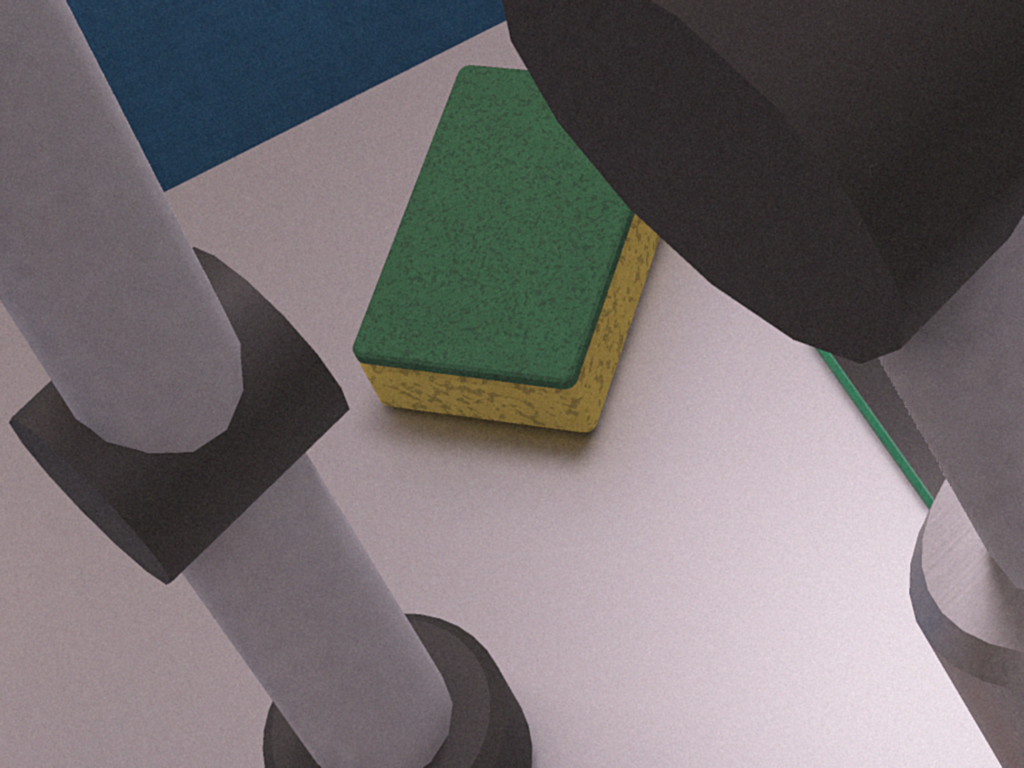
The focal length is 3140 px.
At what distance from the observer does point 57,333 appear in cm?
67.7

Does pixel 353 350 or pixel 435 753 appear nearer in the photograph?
pixel 435 753

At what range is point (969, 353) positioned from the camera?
12.77 inches

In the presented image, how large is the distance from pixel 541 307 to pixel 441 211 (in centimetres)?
5.3

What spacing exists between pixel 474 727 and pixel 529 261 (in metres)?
0.161

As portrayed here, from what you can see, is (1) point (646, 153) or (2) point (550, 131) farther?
(2) point (550, 131)

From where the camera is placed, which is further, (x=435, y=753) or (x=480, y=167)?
(x=480, y=167)

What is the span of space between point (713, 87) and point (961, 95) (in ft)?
0.076

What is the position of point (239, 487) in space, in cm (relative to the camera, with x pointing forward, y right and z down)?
(74.0, -6.4, 2.4)

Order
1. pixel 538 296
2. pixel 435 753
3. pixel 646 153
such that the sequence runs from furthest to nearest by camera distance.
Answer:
pixel 538 296 > pixel 435 753 > pixel 646 153

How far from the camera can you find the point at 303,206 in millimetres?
1043

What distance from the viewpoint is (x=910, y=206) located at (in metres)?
0.296

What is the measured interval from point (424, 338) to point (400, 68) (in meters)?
0.645

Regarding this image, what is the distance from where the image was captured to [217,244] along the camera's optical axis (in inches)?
41.11

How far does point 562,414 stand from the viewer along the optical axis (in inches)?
37.66

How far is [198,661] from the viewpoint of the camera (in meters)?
0.957

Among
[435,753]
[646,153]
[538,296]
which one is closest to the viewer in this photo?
[646,153]

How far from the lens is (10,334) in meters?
1.047

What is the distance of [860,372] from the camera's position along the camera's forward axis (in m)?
0.940

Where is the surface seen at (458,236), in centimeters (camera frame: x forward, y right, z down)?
(97.8, -1.7, -4.6)

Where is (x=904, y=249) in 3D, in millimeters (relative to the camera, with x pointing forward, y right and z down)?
(298, 37, -13)

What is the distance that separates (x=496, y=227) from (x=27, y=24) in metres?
0.394

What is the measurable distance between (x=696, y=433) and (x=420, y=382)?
0.087m
